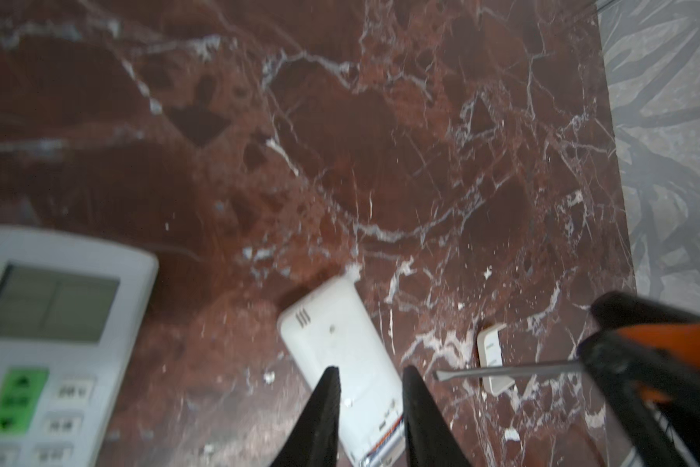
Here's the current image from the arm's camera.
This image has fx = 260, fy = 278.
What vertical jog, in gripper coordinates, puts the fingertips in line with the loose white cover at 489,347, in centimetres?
12.2 cm down
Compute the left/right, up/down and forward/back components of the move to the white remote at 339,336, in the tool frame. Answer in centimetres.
1.9 cm to the left / 4.5 cm down / 6.3 cm forward
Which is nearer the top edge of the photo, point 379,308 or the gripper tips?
point 379,308
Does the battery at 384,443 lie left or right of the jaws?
right
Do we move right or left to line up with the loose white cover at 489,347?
right
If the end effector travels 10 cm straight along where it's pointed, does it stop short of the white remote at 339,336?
no
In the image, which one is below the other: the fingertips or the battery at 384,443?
the battery at 384,443
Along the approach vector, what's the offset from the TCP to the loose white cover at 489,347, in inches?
about 4.7 in
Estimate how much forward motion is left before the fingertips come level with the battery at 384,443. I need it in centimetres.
about 4.1 cm
